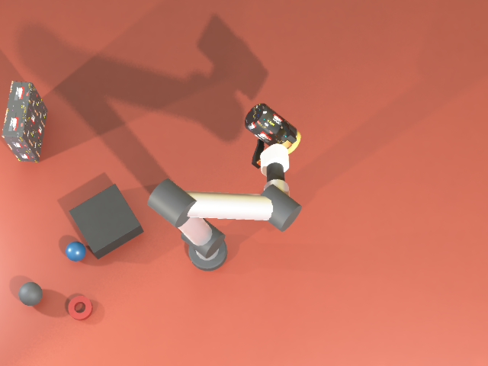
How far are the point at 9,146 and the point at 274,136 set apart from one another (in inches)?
31.25

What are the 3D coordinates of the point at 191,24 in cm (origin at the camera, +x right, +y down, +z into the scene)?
(-15.9, -47.4, 387.8)

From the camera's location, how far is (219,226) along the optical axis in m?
3.666

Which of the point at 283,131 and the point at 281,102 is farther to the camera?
the point at 281,102

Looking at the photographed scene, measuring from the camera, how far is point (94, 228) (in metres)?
3.619

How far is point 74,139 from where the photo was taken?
378.3cm

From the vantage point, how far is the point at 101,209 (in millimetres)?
3636

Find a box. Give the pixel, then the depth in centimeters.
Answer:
(106, 221), 362.3 centimeters

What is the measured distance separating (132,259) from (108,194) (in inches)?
7.66

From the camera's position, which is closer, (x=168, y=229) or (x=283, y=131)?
(x=283, y=131)

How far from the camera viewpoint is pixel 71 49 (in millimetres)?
3879

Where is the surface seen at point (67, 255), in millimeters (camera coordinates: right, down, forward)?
(-495, 204, 3628)

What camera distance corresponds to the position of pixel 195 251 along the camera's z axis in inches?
142.18

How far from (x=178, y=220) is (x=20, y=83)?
0.822 metres

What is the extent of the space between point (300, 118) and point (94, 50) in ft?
2.151

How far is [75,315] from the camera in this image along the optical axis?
3.592 meters

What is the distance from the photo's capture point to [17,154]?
3.719 metres
